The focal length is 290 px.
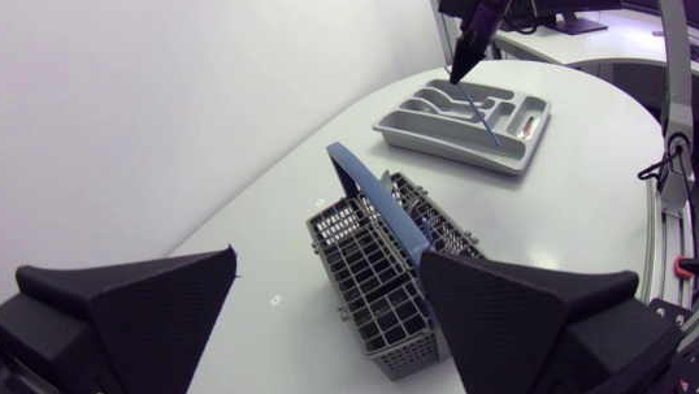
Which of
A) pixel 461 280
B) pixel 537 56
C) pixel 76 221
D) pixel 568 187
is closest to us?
pixel 461 280

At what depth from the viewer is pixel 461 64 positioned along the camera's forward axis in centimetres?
39.7

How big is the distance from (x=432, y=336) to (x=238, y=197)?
0.636 meters

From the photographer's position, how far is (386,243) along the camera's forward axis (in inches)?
12.61

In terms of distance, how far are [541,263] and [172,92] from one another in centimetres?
80.2

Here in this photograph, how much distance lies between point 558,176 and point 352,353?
0.450 meters

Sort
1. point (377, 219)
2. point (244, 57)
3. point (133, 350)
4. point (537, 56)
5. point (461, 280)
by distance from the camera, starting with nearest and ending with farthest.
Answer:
point (133, 350) < point (461, 280) < point (377, 219) < point (244, 57) < point (537, 56)

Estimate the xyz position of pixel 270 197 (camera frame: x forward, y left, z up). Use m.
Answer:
(0.694, 0.189, -0.001)

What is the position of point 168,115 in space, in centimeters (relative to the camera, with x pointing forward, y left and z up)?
(58.5, 42.9, 19.2)

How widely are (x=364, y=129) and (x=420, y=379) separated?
640 mm

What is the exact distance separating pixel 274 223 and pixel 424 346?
0.435 meters

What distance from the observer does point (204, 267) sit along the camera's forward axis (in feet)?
0.257

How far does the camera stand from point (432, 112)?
69.1 cm

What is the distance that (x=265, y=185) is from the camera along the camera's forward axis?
0.746m

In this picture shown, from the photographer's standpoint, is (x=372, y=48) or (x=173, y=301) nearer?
(x=173, y=301)

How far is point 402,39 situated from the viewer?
1078 millimetres

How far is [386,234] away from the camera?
33.3 cm

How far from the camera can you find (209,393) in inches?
13.53

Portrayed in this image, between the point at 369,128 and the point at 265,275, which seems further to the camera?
the point at 369,128

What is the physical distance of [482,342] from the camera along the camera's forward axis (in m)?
0.066

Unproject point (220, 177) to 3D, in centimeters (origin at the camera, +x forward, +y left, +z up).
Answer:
(72.5, 34.1, 4.9)

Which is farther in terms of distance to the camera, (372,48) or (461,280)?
(372,48)

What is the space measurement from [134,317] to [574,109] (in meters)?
0.816
